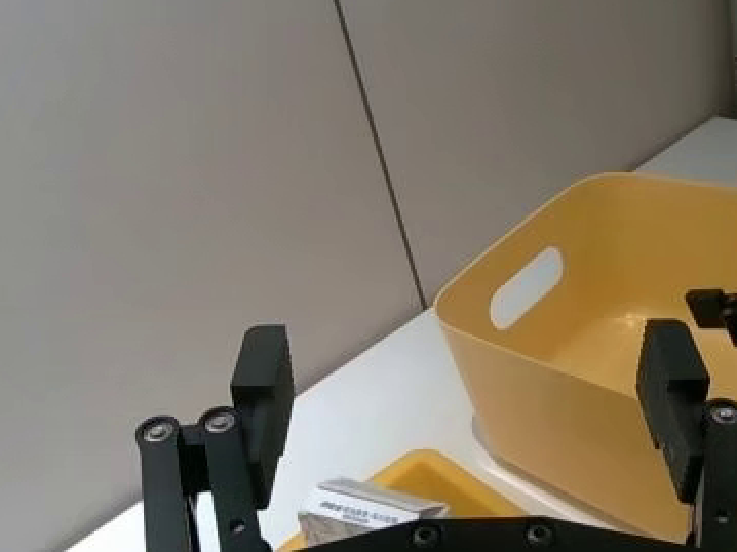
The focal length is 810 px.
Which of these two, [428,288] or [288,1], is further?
[428,288]

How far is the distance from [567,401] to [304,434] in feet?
0.85

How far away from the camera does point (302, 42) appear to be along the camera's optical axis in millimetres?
550

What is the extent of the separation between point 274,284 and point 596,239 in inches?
9.36

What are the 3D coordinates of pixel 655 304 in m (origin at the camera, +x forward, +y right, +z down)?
(0.566, 0.207, 0.021)

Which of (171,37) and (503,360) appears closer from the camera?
(503,360)

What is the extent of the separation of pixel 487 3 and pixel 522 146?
142 millimetres

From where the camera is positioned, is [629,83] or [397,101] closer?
[397,101]

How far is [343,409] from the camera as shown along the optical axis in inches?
24.46

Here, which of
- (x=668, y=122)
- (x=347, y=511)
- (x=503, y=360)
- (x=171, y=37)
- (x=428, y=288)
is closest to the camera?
(x=347, y=511)

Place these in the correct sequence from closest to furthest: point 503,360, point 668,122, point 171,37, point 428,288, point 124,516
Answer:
point 503,360
point 171,37
point 124,516
point 428,288
point 668,122

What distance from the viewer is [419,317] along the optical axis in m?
0.71

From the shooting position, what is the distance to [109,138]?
0.49 metres

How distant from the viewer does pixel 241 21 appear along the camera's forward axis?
1.698 feet

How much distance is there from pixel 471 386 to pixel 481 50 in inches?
12.18

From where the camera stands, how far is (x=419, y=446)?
562 mm

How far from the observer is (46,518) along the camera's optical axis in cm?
54.0

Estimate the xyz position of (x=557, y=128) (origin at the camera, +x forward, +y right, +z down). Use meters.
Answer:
(0.735, 0.176, -0.137)

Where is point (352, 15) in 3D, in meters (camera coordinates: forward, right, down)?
(0.564, -0.011, -0.183)

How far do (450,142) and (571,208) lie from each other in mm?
150

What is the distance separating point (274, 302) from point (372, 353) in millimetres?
107

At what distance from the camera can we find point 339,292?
0.65m

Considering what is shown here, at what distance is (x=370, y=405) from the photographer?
0.62m
